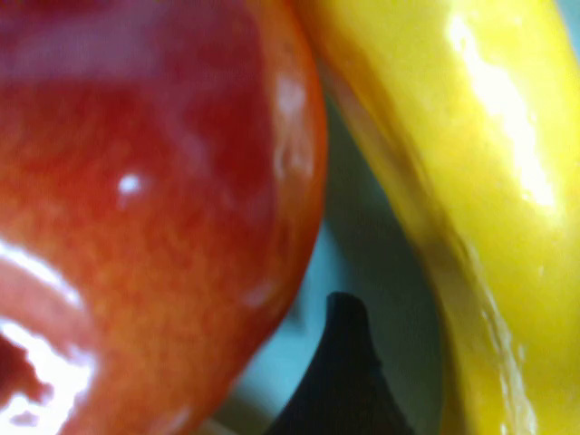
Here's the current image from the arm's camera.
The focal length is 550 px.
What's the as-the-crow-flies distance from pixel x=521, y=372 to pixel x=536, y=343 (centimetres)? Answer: 0.6
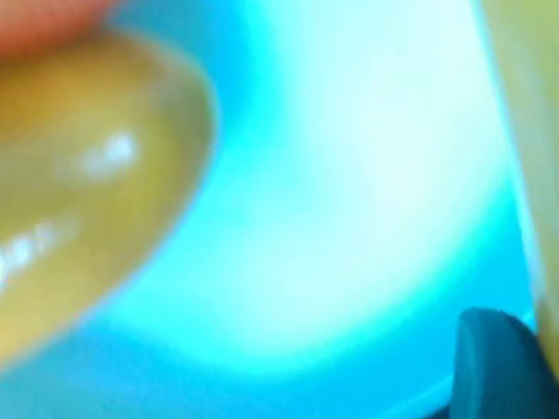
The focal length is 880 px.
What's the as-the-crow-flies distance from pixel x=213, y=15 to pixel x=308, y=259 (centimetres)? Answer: 5.5
